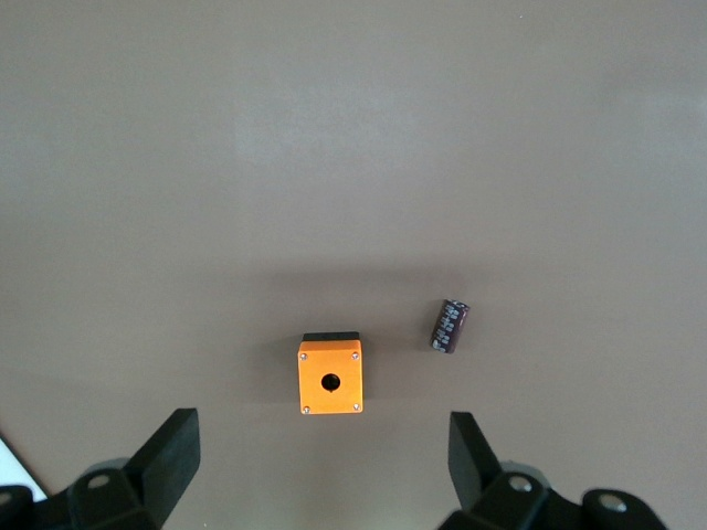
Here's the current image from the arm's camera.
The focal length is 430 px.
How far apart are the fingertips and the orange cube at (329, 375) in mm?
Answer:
346 millimeters
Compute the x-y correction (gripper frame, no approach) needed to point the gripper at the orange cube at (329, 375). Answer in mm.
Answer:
left 17 millimeters, down 107 millimeters
